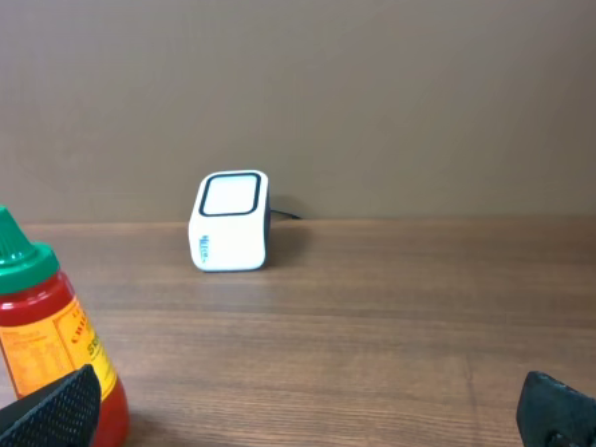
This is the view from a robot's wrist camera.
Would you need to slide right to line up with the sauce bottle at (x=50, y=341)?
No.
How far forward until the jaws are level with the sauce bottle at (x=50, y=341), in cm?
13.8 centimeters.
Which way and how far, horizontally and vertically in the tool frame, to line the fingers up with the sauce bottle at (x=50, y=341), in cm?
15.9 centimeters left / 9.9 centimeters down.
